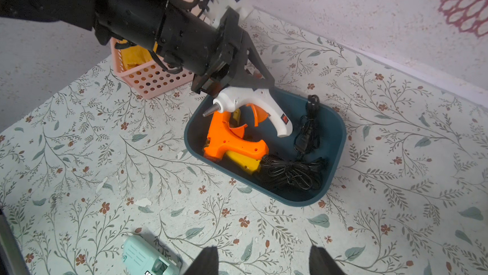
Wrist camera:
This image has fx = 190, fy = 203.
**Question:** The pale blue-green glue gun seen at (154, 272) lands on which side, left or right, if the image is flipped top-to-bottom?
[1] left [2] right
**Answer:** [1] left

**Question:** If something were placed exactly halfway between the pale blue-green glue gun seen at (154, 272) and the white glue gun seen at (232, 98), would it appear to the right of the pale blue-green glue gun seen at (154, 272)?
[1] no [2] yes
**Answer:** [2] yes

